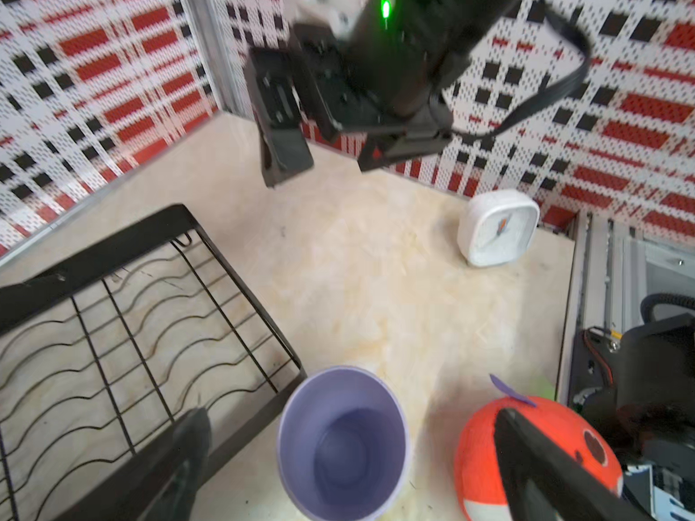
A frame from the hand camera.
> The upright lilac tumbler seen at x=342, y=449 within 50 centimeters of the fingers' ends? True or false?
True.
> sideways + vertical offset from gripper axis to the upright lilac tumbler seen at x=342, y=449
Left by 0.6 centimeters; down by 20.6 centimeters.
